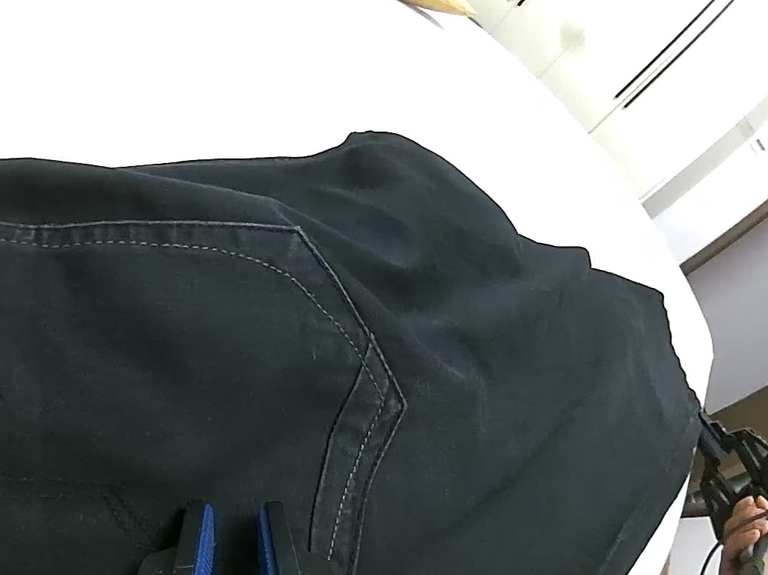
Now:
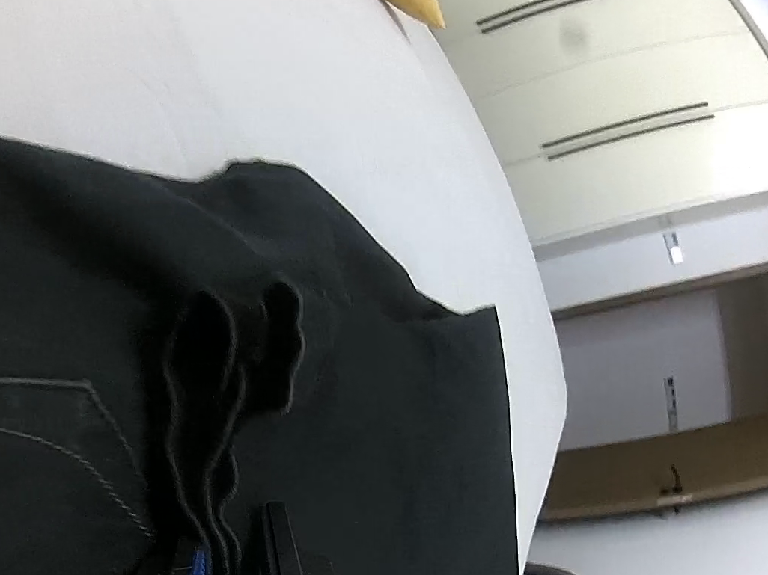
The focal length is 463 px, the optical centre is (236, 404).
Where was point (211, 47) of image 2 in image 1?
[70, 44]
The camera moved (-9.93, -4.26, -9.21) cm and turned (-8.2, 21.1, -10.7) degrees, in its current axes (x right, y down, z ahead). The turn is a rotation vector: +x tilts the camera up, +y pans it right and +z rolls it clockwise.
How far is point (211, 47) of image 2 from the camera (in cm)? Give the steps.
Match in image 1: (70, 44)
Lens distortion: too large to triangulate
Depth ≈ 21.6 cm
